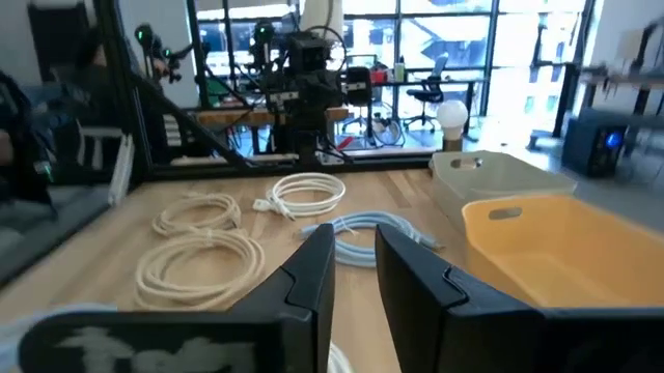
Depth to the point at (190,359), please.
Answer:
36 mm
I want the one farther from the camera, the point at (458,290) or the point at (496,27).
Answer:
the point at (496,27)
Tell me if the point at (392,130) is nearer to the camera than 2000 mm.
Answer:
no
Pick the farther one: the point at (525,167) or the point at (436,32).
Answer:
the point at (436,32)
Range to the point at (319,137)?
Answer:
764 mm
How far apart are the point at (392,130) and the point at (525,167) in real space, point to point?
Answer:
3307 mm
